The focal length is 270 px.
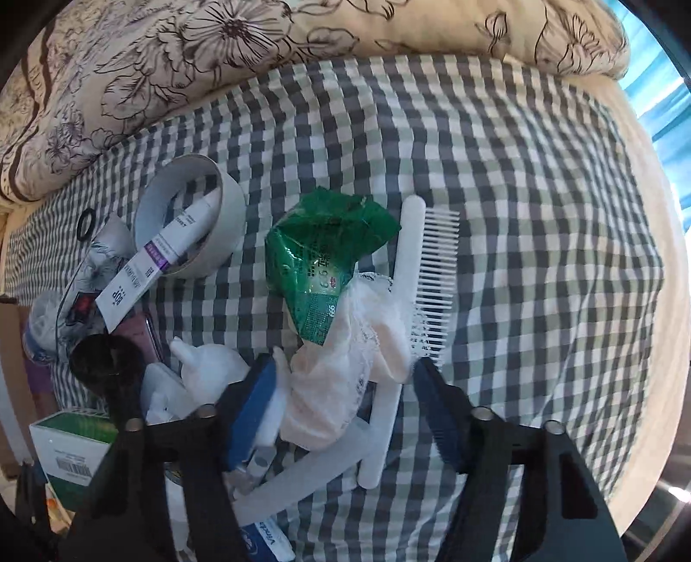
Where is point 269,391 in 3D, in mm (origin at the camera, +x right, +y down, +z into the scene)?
(-31, 41, 101)

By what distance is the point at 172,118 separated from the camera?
0.534 ft

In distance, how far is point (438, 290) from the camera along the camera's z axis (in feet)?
0.43

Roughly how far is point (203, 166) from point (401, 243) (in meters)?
0.14

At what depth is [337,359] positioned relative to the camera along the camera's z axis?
11.0 centimetres

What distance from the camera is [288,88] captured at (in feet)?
0.45

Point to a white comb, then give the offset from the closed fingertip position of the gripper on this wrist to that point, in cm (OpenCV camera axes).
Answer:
(432, 277), offset (4.4, -4.4, 0.3)

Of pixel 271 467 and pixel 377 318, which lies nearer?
pixel 377 318

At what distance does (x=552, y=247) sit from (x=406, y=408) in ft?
0.41

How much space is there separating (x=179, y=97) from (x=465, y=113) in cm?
22.1

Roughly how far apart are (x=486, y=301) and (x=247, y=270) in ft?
0.44

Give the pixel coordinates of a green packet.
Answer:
[320, 260]

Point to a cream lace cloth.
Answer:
(341,372)

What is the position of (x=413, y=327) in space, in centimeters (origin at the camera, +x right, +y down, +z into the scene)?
(3.3, 1.8, 12.9)

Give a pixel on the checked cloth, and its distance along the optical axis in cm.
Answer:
(540, 216), 12.3 cm

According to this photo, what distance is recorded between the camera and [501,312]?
0.415ft

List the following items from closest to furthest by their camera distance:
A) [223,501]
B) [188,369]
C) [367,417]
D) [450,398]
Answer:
[223,501]
[450,398]
[188,369]
[367,417]

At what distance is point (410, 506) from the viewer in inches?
4.85

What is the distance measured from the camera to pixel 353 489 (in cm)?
13.0

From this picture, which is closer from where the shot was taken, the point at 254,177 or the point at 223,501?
the point at 223,501

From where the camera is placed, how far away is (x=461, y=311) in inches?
5.11
